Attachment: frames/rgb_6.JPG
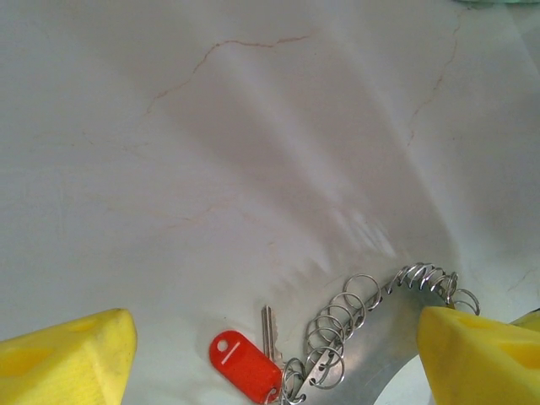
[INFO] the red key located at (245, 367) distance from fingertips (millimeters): 106
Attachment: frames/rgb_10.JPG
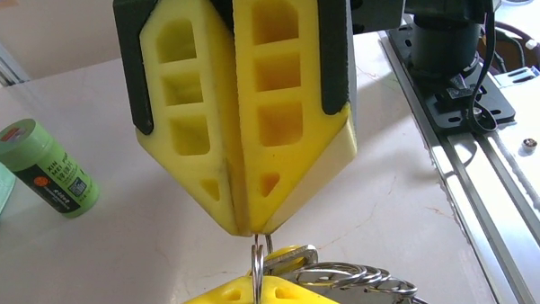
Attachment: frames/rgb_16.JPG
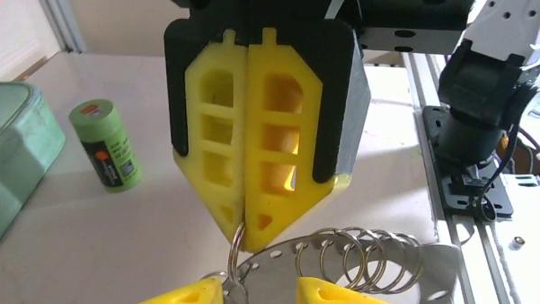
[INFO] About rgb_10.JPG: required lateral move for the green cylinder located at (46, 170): left
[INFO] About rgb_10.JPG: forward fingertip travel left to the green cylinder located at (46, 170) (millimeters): 239
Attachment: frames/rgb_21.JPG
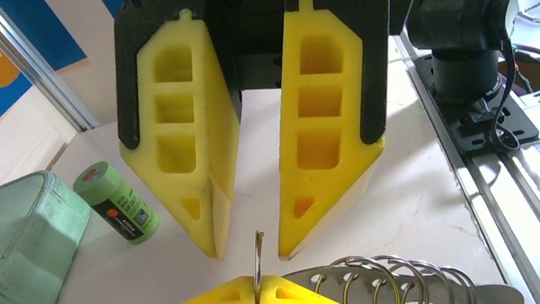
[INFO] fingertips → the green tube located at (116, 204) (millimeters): 362
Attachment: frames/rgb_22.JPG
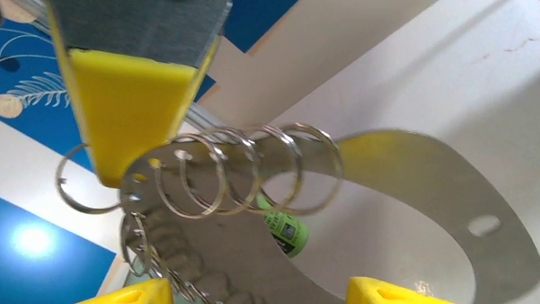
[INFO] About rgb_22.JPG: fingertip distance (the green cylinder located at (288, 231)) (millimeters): 352
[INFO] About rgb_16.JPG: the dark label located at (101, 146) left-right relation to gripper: left
